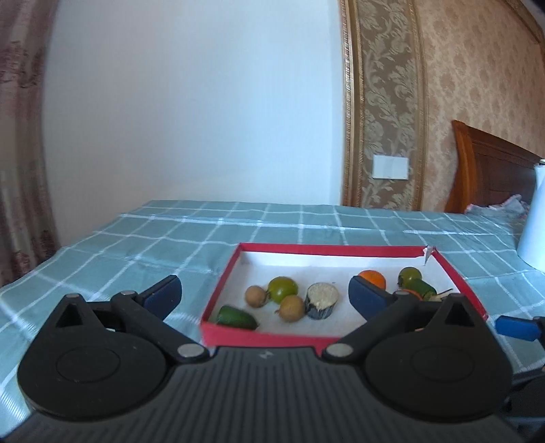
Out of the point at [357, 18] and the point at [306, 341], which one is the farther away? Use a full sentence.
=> Of the point at [357, 18] and the point at [306, 341], the more distant from the viewpoint is the point at [357, 18].
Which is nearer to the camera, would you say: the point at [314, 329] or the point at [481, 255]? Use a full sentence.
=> For the point at [314, 329] versus the point at [481, 255], closer to the camera is the point at [314, 329].
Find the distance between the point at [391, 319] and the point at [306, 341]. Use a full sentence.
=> From the point at [391, 319] to the point at [306, 341] it is 14.6 cm.
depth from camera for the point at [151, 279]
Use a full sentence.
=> The point at [151, 279] lies at roughly 33.3 cm from the camera.
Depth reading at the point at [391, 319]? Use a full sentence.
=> The z-distance from the camera to the point at [391, 319] is 7.3 cm.
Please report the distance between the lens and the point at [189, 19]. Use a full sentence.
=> The camera is separated from the point at [189, 19] by 70.1 cm.
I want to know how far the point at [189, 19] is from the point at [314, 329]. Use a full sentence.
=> Measured in 3D, the distance from the point at [189, 19] to the point at [314, 329] is 101.9 cm.
